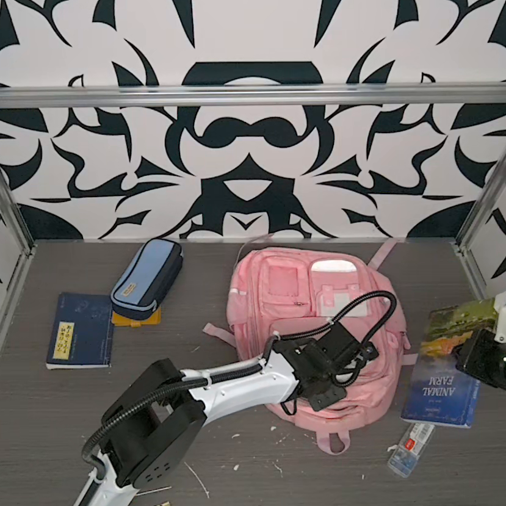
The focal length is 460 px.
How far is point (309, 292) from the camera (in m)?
1.062
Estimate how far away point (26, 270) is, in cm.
122.3
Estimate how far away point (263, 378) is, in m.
0.611
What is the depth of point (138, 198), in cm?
118.8
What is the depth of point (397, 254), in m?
1.233
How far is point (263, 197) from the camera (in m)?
1.193
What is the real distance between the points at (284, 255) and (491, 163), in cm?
54.6
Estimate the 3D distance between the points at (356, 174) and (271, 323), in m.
0.443
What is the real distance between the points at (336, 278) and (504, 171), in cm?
47.8
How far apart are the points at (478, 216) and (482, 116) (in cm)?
27.6
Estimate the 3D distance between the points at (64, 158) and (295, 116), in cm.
54.4
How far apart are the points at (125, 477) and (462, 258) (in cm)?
110.4
